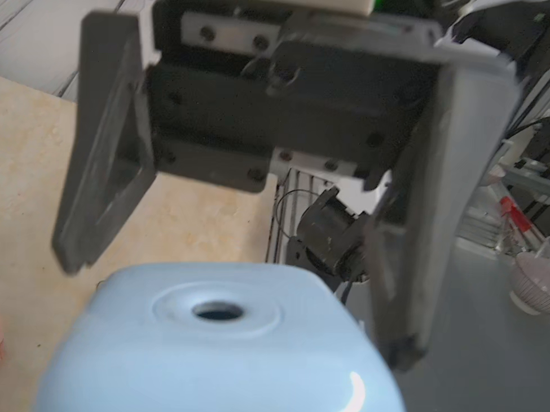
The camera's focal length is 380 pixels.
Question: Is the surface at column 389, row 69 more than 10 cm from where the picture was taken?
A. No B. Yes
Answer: B. Yes

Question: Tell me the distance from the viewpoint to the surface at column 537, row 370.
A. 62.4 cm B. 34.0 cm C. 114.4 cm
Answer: A. 62.4 cm

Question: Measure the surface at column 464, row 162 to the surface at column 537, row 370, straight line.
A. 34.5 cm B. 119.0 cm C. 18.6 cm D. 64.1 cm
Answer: D. 64.1 cm

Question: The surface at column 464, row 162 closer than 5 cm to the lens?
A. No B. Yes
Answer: A. No

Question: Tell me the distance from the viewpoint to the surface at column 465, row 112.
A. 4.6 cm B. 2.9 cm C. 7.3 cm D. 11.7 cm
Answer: D. 11.7 cm

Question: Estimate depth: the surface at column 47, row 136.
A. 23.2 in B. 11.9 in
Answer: A. 23.2 in

